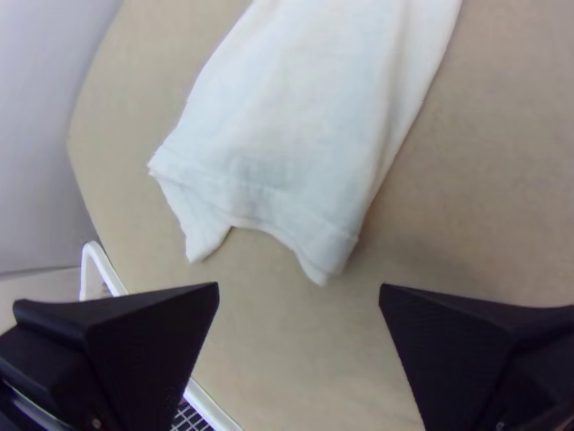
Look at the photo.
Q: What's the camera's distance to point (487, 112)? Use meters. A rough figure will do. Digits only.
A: 0.11
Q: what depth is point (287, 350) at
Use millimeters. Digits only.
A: 180
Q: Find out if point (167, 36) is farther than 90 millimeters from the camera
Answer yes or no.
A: Yes.
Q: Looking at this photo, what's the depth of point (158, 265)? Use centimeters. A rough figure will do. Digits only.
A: 24
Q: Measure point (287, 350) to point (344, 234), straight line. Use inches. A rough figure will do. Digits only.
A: 4
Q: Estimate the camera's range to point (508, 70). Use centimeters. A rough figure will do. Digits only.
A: 10
